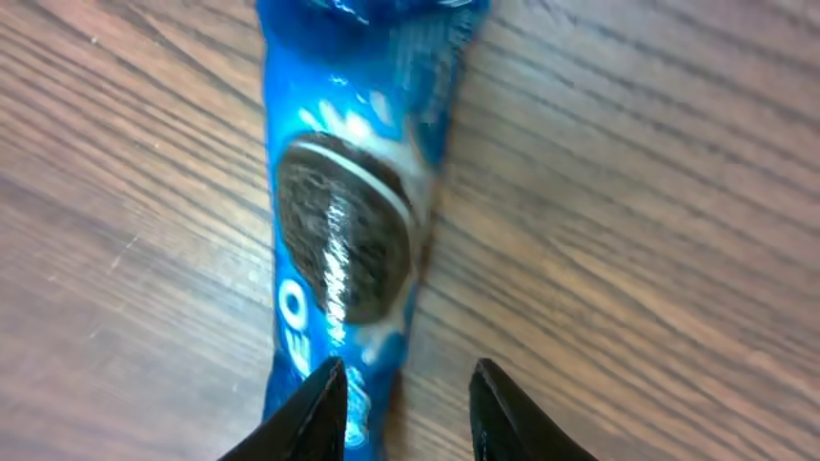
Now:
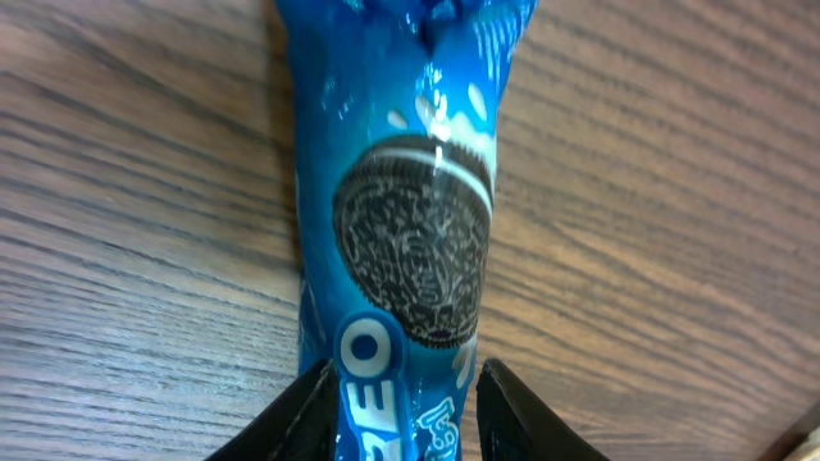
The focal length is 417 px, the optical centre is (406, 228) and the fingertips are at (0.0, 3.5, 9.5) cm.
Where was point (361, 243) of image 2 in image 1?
[286, 216]
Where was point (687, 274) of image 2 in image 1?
[730, 334]
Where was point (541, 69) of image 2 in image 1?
[547, 70]
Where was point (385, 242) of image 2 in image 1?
[297, 219]
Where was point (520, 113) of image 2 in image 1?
[515, 113]
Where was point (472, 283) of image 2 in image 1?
[372, 274]
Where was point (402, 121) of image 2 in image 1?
[312, 118]
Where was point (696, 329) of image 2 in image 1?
[734, 400]
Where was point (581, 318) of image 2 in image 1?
[571, 343]
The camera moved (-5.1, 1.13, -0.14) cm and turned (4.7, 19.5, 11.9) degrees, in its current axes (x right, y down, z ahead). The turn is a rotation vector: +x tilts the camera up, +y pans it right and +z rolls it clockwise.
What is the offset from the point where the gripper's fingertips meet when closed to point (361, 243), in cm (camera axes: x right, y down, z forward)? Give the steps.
Match in image 1: (286, 216)
Lens distortion: small
Without the rotation = (286, 216) rotated by (-4.7, -19.5, -11.9) degrees = (112, 298)
Shift in x = 112 - 361 = -249 px
Pixels from centre = 112 - 406 = -294 px
Depth = (focal length * move right - pixels from centre * move ahead) / shift = (417 * (-5.1) - (-294) * (-0.14)) / (-249) = (-2126.7 - 41.16) / (-249) = -2167.86 / (-249) = 8.7 cm
Right of the camera = (x - centre x) * depth / focal length = (361 - 406) * 8.7 / 417 = -0.9 cm
Down from the camera = (y - centre y) * depth / focal length = (243 - 228) * 8.7 / 417 = 0.3 cm
From the fingertips = (right, down, depth) - fingertips = (-0.9, 0.3, 8.7) - (0.0, 3.5, 9.5) = (-0.9, -3.2, -0.8) cm
Between the fingers? no
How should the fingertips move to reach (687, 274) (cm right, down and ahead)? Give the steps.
Match in image 1: (730, 334)
Lens distortion: small
Without the rotation = (730, 334) rotated by (-4.7, -19.5, -11.9) degrees = (563, 304)
Shift in x = 563 - 687 = -124 px
Pixels from centre = 563 - 406 = 157 px
Depth = (focal length * move right - pixels from centre * move ahead) / shift = (417 * (-5.1) - 157 * (-0.14)) / (-124) = (-2126.7 - (-21.98)) / (-124) = -2104.72 / (-124) = 17.0 cm
Right of the camera = (x - centre x) * depth / focal length = (687 - 406) * 17.0 / 417 = 11.5 cm
Down from the camera = (y - centre y) * depth / focal length = (274 - 228) * 17.0 / 417 = 1.9 cm
From the fingertips = (right, down, depth) - fingertips = (11.5, 1.9, 17.0) - (0.0, 3.5, 9.5) = (11.5, -1.6, 7.5) cm
Between the fingers? no
